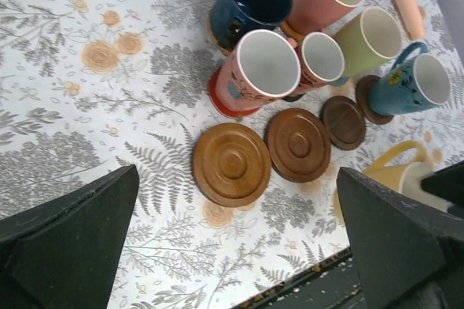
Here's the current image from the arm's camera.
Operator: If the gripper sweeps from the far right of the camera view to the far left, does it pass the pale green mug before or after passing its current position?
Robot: before
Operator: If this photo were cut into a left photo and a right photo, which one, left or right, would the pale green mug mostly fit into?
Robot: right
